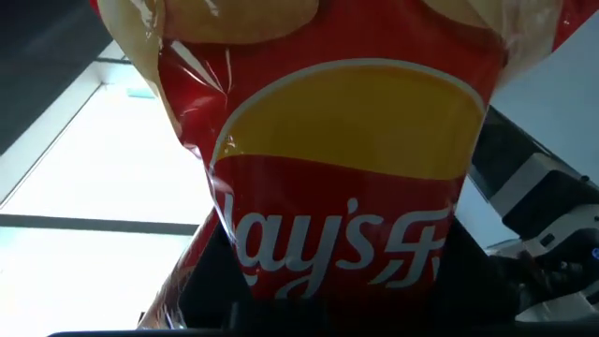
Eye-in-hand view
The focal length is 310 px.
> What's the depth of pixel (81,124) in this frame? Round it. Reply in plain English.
Approximately 1.9 m.
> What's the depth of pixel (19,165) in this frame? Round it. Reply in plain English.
Approximately 1.6 m.
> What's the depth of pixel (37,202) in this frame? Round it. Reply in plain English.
Approximately 1.5 m.
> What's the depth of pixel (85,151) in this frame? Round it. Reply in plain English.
Approximately 1.8 m.
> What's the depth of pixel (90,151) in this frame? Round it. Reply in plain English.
Approximately 1.8 m.
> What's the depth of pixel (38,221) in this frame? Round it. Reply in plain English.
Approximately 1.5 m.
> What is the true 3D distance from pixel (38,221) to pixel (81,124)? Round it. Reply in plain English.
It comes to 0.7 m.
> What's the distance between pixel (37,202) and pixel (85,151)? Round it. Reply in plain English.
I get 0.4 m.
